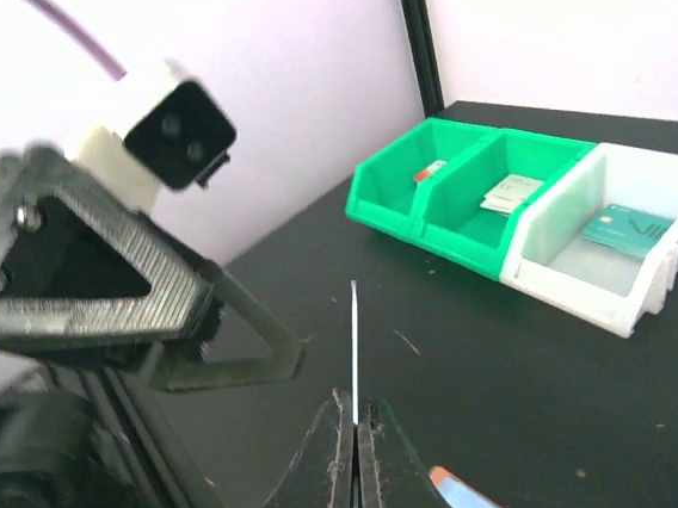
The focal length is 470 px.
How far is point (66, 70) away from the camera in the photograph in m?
0.539

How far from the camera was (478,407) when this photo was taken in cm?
37.9

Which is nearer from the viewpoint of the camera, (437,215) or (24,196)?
(24,196)

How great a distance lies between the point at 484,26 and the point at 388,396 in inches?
24.66

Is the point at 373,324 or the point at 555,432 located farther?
the point at 373,324

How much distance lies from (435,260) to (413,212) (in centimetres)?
6.1

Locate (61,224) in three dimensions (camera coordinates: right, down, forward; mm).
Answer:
(-89, -9, 149)

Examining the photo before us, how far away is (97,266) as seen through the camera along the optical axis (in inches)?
6.76

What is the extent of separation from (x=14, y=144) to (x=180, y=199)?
8.07 inches

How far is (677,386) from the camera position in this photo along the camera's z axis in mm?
343

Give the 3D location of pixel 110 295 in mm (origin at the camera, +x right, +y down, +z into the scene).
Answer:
(-88, 16, 179)

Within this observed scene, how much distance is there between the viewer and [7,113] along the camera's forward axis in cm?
51.9

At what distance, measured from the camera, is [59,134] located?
554mm

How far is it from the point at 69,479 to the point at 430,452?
0.258 meters

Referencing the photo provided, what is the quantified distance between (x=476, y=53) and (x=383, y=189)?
1.135 feet

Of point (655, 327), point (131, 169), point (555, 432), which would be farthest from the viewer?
point (655, 327)

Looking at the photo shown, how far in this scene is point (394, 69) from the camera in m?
0.834

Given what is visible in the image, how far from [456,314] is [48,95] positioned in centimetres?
51.7

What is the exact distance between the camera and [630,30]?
60.3 centimetres

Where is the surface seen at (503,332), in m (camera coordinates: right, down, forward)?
(0.152, 0.073, 0.430)

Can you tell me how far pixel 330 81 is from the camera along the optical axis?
0.760 m

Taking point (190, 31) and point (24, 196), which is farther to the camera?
point (190, 31)

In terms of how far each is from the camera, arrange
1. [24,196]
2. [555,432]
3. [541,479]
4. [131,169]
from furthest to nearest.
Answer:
1. [555,432]
2. [541,479]
3. [131,169]
4. [24,196]
